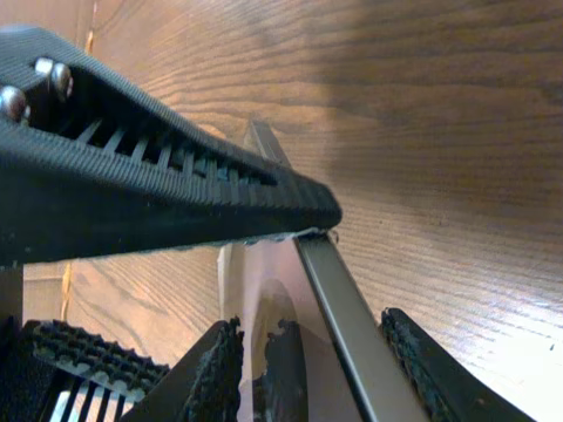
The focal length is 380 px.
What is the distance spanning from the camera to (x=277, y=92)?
0.281m

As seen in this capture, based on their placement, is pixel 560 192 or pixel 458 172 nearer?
pixel 560 192

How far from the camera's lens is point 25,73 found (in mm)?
61

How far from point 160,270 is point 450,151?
0.337m

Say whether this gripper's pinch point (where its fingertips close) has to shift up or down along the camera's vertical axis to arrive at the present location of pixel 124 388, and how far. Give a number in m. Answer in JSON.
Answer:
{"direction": "down", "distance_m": 0.022}

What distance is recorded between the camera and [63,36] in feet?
2.226

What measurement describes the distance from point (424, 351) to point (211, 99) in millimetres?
325

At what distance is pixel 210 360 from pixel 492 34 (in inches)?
6.99

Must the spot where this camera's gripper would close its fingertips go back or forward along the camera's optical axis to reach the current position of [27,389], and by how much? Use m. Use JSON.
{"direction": "forward", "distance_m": 0.020}

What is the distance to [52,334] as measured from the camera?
0.129 m

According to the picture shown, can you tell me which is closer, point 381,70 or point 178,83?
point 381,70

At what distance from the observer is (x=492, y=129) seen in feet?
0.537

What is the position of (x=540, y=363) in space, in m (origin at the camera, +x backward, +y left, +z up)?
(-0.145, -0.102, -0.061)

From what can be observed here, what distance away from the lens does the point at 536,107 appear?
151mm

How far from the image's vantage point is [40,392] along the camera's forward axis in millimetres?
116

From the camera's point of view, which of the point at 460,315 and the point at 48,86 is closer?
the point at 48,86

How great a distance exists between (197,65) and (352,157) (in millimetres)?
231

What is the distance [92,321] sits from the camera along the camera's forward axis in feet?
1.974

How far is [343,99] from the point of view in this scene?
0.760 ft

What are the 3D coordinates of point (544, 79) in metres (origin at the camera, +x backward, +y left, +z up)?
(-0.149, -0.107, 0.054)

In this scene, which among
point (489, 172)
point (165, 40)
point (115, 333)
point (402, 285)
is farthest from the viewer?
point (115, 333)

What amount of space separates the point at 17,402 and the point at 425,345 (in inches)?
4.52

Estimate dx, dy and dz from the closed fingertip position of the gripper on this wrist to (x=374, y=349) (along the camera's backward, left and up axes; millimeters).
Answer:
(34, -12, 12)

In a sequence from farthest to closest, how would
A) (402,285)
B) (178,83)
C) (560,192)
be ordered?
(178,83)
(402,285)
(560,192)

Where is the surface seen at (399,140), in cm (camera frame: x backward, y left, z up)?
(-20.0, -6.3, 3.8)

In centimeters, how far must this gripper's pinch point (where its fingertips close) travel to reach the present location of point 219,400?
2.1

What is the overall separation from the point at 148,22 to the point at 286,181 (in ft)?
1.658
